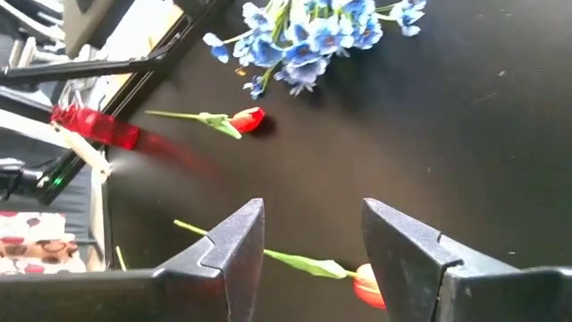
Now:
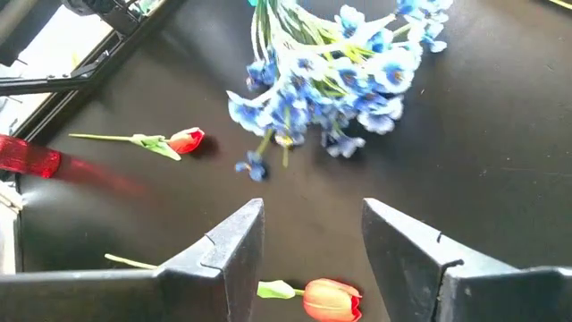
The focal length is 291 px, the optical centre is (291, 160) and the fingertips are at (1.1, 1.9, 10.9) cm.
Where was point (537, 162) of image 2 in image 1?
out of view
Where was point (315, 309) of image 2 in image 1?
[366, 292]
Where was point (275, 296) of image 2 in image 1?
[326, 275]
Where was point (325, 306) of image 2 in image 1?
[375, 290]
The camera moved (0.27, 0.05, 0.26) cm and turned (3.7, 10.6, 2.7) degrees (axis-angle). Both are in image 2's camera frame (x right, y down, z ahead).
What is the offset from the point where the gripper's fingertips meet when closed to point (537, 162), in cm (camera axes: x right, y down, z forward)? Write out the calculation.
Match in image 1: out of view, so can't triangulate
Depth by eye ≈ 22.8 cm
Right of the camera ≈ 19.5 cm
Down from the camera ≈ 0.1 cm
From the fingertips = (right, down, depth) - fingertips = (19.5, 0.1, 22.8) - (1.1, 1.9, 10.9) = (18.4, -1.8, 11.9) cm
Is that point where the fingertips would close? no
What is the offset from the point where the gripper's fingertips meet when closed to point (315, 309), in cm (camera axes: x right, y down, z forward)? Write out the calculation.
Match in image 1: (366, 292)
Lens distortion: small
With the camera's turn undone = (366, 292) rotated by (-3.7, -10.6, -2.7) degrees = (319, 308)
Disparity in x = 319 - 315 = 4 px, too small to triangulate
Depth by eye ≈ 23.5 cm
Right of the camera = (x - centre x) × depth / focal length = (315 - 291) × 23.5 / 291 = 1.9 cm
Down from the camera = (y - centre y) × depth / focal length = (309 - 160) × 23.5 / 291 = 12.0 cm
From the fingertips = (right, down, depth) - fingertips = (1.9, 12.0, 23.5) - (1.1, 1.9, 10.9) = (0.8, 10.1, 12.6) cm
Is that point where the fingertips would close? no
